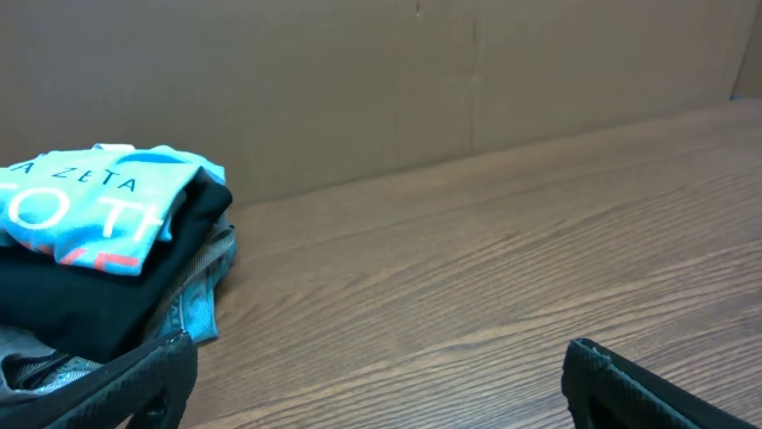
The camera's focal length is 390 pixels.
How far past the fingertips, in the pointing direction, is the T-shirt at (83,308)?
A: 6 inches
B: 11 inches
A
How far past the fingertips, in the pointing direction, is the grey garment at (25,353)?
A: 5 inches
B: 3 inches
A
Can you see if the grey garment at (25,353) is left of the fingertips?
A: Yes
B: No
A
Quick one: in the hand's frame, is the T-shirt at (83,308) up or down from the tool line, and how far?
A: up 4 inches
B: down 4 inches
B
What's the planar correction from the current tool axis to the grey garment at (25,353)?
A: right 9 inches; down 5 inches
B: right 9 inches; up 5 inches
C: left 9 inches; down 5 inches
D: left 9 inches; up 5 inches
C
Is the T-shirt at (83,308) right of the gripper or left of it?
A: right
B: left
B
